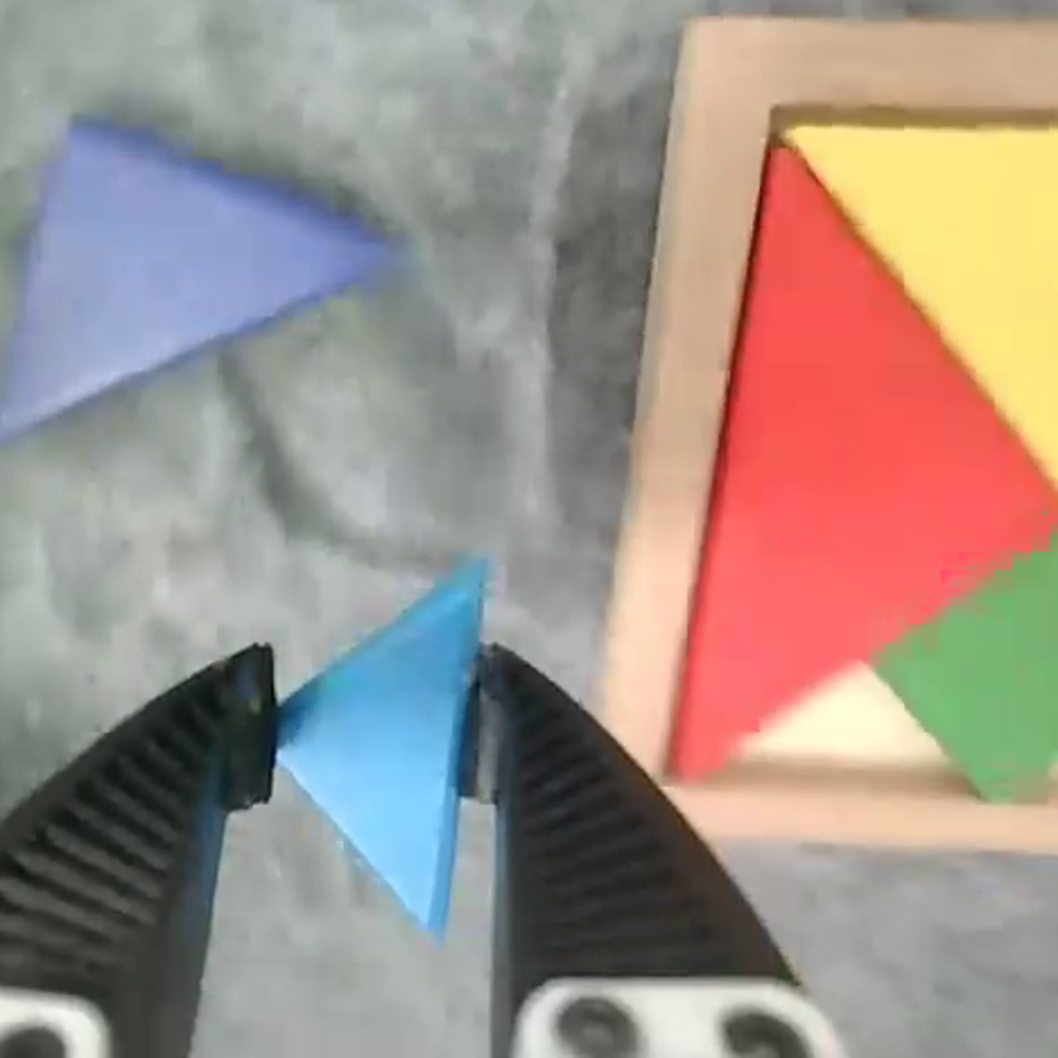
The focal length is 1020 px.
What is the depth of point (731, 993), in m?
0.076
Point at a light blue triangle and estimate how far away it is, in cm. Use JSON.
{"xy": [399, 765], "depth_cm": 12.0}
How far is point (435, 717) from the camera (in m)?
0.118
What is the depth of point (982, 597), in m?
0.147
